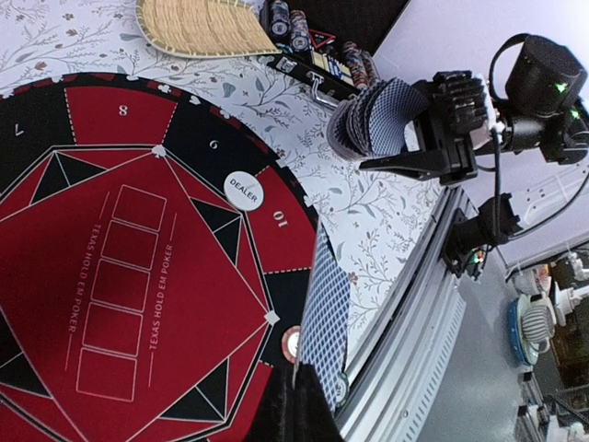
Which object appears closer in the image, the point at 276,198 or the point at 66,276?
the point at 66,276

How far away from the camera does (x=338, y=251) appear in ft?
1.267

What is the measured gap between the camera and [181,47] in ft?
1.188

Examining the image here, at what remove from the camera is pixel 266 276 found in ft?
1.021

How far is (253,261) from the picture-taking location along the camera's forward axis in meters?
0.309

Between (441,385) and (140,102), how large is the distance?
56.1cm

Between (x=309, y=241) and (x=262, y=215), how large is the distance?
6.5 cm

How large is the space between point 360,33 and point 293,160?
44.2cm

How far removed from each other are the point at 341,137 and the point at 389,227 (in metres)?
0.283

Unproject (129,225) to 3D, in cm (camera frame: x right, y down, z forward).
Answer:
(-14.3, 0.7, 25.1)

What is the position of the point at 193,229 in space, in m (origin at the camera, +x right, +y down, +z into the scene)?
(-0.093, 0.012, 0.286)

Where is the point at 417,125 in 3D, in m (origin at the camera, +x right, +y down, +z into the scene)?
(0.127, -0.092, 0.291)

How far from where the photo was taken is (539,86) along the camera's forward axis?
0.189 meters

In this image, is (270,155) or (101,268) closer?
(101,268)

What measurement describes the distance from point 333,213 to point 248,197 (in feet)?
0.422

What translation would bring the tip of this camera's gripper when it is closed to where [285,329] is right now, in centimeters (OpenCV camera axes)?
(-0.7, 6.0, 20.5)

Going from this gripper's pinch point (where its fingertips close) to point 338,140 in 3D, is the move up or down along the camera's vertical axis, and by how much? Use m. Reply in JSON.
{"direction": "up", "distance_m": 0.109}

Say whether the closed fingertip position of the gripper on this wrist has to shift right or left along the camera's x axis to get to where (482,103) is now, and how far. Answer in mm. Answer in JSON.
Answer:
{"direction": "right", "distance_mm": 124}

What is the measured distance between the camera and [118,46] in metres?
0.317

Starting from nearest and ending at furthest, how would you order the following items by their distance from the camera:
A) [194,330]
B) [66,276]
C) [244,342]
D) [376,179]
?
[66,276], [194,330], [244,342], [376,179]

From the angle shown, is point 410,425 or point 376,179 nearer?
point 410,425

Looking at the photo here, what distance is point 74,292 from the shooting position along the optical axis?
201 millimetres

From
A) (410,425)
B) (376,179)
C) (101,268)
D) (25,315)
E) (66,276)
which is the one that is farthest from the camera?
(376,179)

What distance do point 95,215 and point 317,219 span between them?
0.250 metres

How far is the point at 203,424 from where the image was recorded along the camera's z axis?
0.703ft

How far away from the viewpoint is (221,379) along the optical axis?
9.49 inches

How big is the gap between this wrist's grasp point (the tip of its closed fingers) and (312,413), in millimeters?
31
